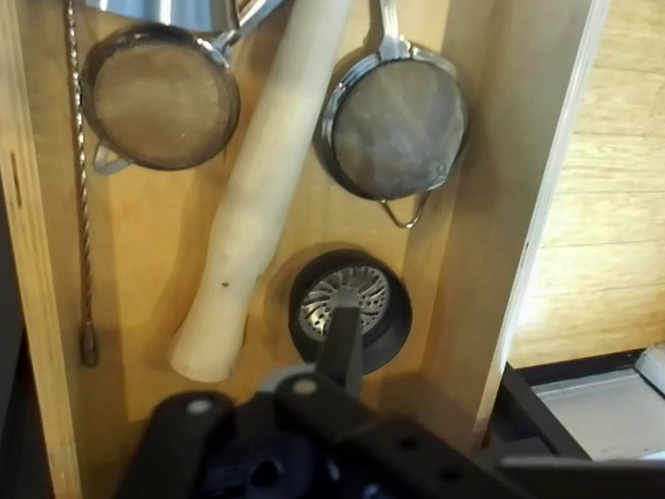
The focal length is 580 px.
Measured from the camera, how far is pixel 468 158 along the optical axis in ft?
1.285

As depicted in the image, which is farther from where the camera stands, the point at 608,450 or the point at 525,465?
the point at 608,450

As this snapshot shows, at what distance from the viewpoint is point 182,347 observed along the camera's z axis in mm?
359

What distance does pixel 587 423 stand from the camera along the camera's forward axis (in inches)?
56.84

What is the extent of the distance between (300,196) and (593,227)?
1118 mm

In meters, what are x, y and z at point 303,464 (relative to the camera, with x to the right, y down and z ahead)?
(-0.006, 0.043, 0.118)

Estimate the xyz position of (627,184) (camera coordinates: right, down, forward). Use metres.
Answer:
(0.672, -0.150, 1.263)

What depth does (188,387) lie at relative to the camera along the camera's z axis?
41.7cm

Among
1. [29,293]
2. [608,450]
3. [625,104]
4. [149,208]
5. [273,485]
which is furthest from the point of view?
[608,450]

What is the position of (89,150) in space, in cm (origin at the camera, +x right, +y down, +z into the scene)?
(-12.5, -5.1, 32.4)

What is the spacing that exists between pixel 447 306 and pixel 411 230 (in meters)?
0.067

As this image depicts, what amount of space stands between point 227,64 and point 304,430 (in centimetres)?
25.3

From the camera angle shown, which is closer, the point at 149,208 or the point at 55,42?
the point at 55,42

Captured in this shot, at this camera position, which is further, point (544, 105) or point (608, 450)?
point (608, 450)

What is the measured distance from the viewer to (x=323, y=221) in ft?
1.272

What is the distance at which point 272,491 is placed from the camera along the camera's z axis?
0.386 ft

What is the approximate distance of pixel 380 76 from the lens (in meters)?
0.331

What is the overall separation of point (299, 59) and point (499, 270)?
0.577ft

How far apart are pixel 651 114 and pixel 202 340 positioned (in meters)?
1.163

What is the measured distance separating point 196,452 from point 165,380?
0.328 metres

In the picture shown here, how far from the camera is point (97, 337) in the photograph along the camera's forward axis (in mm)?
378

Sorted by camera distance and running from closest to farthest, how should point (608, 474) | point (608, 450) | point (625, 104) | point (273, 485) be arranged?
point (608, 474), point (273, 485), point (625, 104), point (608, 450)

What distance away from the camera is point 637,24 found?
104.6 cm
